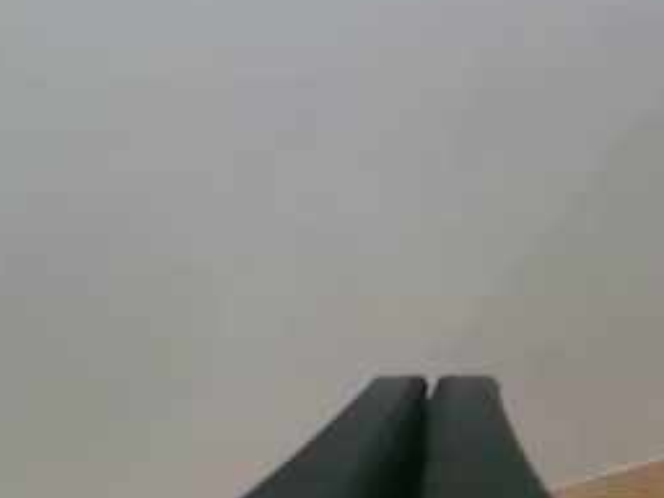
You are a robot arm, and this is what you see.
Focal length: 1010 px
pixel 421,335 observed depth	59.1 centimetres
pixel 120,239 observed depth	56.7 centimetres
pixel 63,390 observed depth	60.0 centimetres
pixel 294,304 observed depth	58.3 centimetres
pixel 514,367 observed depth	60.0 centimetres
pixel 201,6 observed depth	52.1 centimetres
